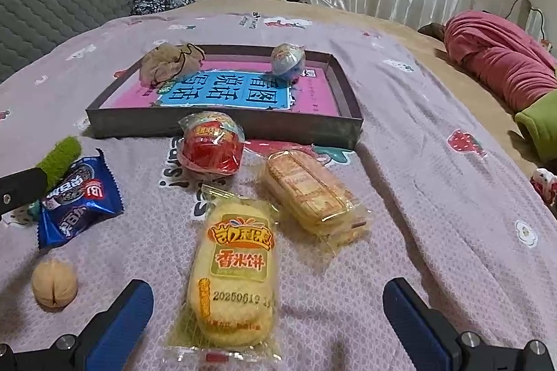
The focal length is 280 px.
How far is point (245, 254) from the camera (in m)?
0.135
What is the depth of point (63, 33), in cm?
60.0
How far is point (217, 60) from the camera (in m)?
0.423
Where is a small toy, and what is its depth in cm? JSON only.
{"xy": [213, 144], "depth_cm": 20.1}
